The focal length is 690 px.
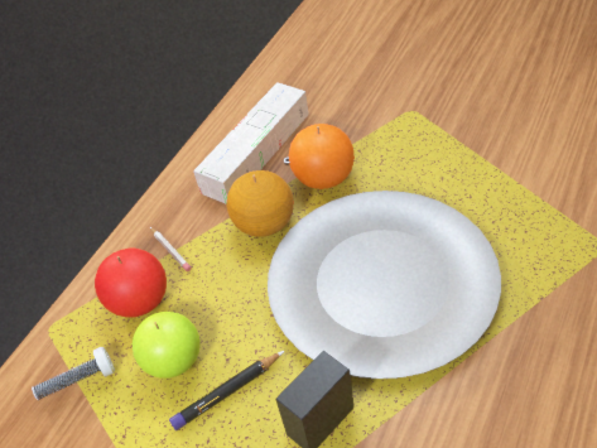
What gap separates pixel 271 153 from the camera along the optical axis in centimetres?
91.1

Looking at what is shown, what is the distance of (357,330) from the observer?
0.718 metres

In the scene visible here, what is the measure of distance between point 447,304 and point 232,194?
0.886ft

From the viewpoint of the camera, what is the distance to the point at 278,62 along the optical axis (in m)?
1.051

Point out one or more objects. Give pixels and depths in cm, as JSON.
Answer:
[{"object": "marker", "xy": [222, 391], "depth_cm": 67.9}, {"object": "bolt", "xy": [76, 374], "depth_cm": 70.5}, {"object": "box", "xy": [253, 140], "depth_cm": 87.7}]

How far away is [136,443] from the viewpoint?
66.7cm

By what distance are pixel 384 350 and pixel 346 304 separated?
2.88 inches

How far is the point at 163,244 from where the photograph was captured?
0.827 metres

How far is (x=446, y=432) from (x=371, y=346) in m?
0.114

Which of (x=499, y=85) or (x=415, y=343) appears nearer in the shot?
(x=415, y=343)

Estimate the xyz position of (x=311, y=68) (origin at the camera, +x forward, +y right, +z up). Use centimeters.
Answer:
(103.2, 1.9, 23.1)

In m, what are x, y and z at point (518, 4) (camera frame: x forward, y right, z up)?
(1.081, 0.345, 0.344)

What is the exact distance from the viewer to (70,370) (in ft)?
2.324

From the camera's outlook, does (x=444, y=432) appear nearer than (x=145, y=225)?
Yes

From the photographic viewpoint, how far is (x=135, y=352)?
2.236 ft

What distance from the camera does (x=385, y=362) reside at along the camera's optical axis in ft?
2.229

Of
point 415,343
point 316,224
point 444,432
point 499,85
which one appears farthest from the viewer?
point 499,85

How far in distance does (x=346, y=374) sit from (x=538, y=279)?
266mm
